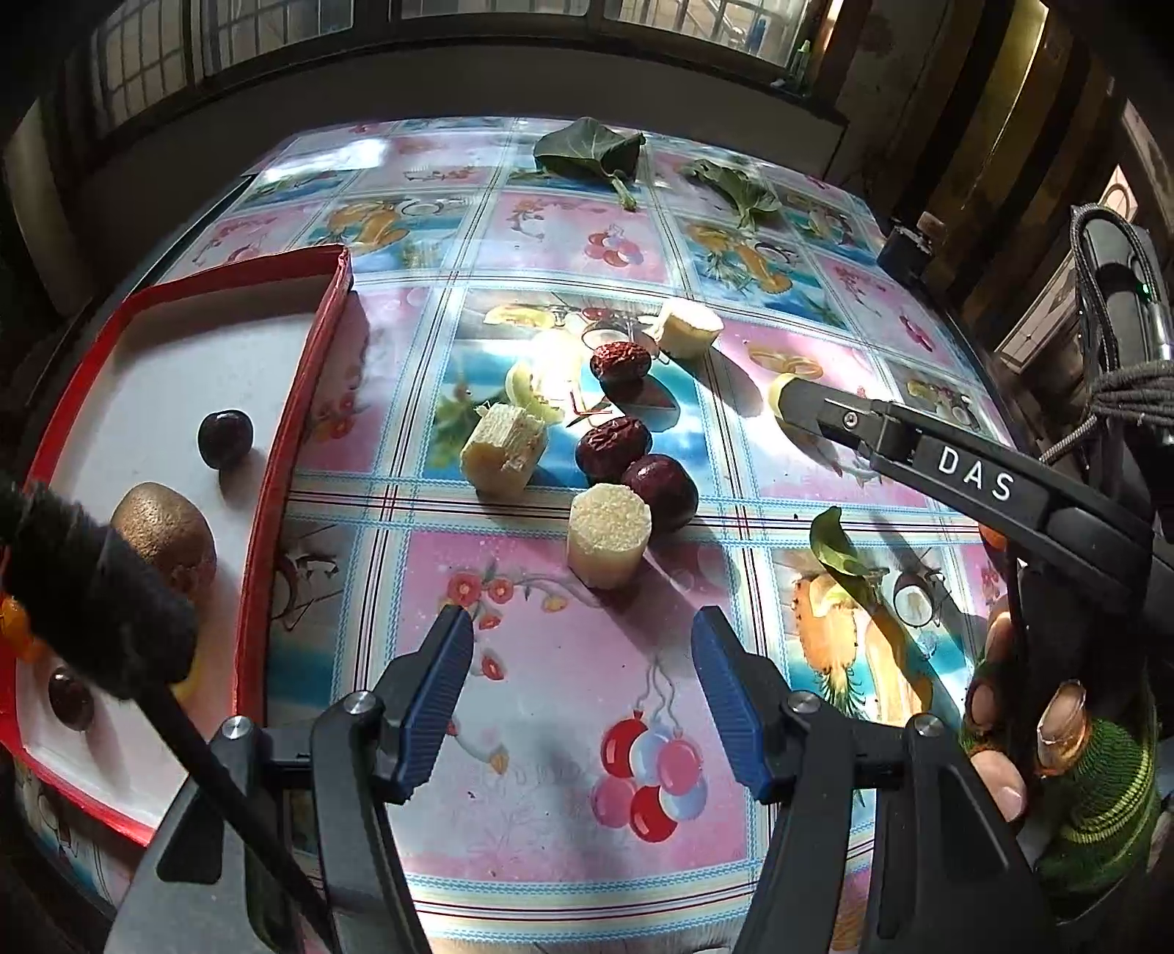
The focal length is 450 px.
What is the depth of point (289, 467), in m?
0.152
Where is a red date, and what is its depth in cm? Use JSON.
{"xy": [661, 490], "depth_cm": 16.0}
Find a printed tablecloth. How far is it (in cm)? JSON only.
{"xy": [528, 828], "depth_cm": 11.5}
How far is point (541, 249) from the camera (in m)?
0.265
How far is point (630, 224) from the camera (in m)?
0.300
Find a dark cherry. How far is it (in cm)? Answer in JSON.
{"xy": [224, 439], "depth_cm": 14.5}
